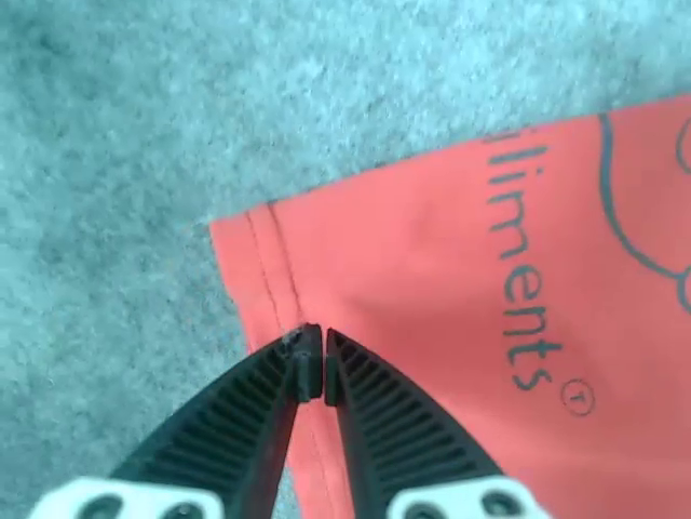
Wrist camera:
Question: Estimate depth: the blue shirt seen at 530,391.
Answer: I can't spot any blue shirt.

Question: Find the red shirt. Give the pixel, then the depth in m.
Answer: 454,325, 0.153 m

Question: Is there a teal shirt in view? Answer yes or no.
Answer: No.

